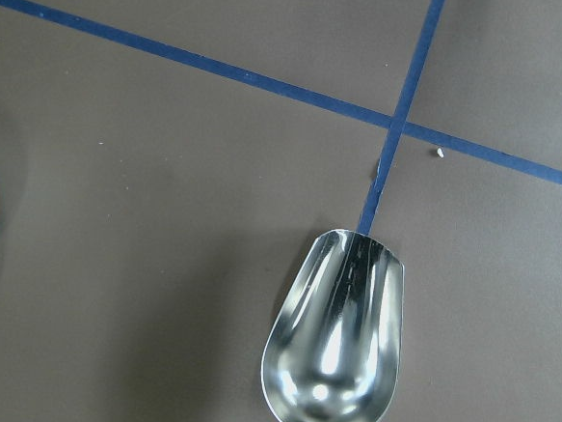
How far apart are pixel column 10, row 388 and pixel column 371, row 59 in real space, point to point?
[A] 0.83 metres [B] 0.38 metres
[B]
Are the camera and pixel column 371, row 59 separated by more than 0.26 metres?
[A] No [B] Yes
[B]
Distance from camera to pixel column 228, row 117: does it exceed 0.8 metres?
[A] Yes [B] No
[B]
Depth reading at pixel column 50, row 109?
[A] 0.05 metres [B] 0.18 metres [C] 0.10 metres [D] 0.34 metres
[D]
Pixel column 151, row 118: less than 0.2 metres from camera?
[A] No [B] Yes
[A]
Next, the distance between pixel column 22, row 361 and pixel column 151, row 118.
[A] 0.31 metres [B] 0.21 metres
[B]
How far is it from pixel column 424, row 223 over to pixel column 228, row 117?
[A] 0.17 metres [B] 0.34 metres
[A]
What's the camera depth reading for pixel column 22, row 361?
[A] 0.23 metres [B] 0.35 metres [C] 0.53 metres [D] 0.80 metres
[B]
